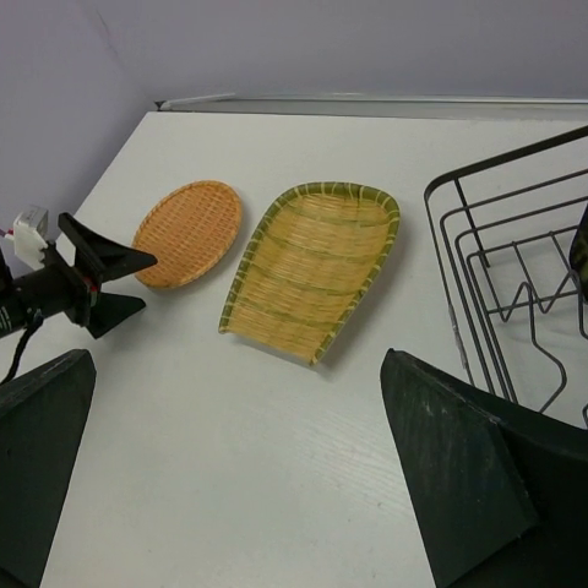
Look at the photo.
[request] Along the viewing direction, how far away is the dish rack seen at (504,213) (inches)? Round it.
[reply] 18
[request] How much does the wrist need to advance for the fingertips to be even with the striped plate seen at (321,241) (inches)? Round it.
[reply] 13
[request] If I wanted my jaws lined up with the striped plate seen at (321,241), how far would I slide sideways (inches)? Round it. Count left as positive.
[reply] -4
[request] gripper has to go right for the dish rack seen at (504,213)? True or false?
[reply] True
